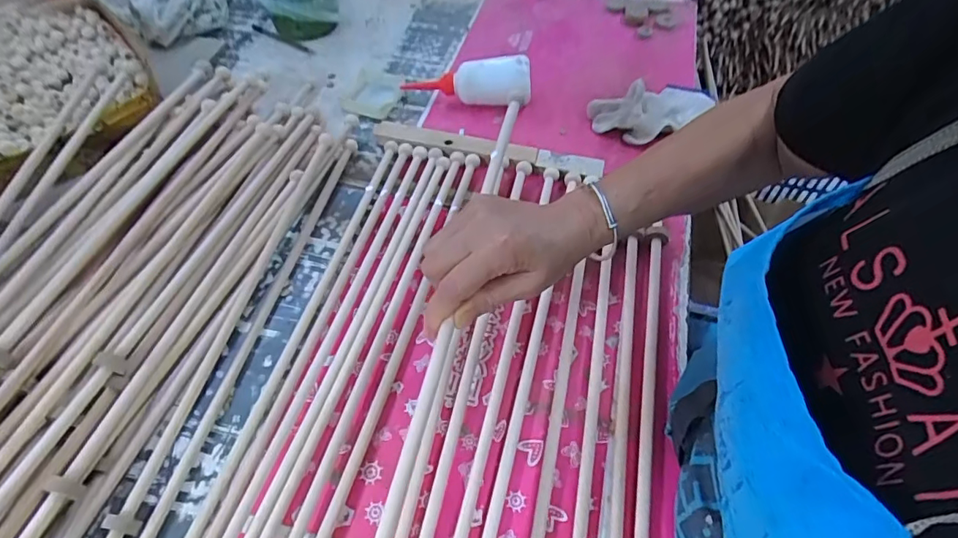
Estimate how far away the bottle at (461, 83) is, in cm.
72.5
